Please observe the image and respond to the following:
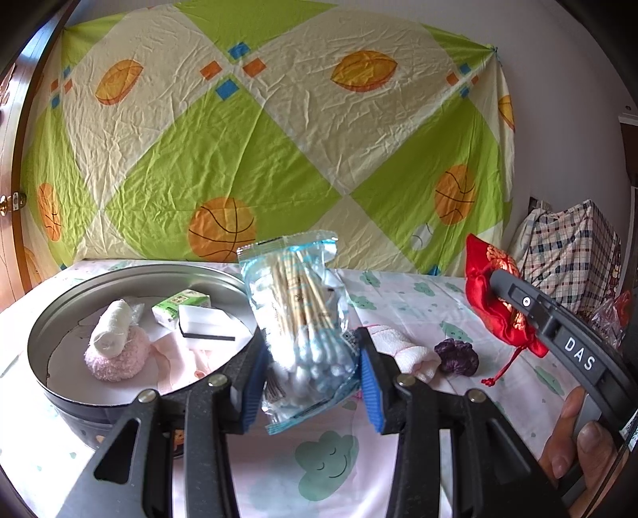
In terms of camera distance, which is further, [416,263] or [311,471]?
[416,263]

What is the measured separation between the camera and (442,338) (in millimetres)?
310

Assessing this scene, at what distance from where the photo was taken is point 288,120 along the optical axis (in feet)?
1.308

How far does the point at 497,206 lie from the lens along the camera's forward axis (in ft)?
1.629

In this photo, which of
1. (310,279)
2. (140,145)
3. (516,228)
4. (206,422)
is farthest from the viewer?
(516,228)

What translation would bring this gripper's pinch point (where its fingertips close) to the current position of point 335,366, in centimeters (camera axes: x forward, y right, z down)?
(-3.5, 1.0, 0.4)

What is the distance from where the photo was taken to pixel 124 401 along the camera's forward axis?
0.148 metres

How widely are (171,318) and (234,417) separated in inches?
9.21

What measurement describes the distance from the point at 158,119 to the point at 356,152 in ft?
1.375

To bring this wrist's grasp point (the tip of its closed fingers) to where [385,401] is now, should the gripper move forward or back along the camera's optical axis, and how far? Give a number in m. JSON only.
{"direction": "back", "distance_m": 0.062}

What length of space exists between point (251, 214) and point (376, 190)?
0.870ft

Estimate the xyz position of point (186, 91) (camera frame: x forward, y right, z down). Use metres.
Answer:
(0.338, -0.252, -0.363)

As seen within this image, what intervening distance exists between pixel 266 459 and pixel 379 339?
0.177 meters

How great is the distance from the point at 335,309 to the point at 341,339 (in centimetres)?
1.7

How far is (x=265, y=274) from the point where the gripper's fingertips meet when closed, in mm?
42

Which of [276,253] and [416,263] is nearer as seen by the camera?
[276,253]

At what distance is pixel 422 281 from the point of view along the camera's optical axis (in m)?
0.527

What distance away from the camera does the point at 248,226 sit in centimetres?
47.4

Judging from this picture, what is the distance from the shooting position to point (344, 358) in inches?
3.83

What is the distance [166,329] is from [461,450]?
1.023 feet

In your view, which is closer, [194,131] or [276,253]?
[276,253]

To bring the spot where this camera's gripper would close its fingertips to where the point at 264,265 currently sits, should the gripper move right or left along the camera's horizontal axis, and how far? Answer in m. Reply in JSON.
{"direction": "left", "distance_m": 0.027}

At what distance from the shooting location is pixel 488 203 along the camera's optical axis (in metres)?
0.508

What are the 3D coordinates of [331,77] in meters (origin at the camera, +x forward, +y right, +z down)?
(0.372, 0.039, -0.390)

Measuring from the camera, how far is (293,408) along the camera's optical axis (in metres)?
0.094

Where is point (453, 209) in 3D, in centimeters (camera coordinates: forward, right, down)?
(52.3, 35.5, -15.8)

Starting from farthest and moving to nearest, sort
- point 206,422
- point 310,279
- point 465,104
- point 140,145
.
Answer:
point 465,104
point 140,145
point 310,279
point 206,422
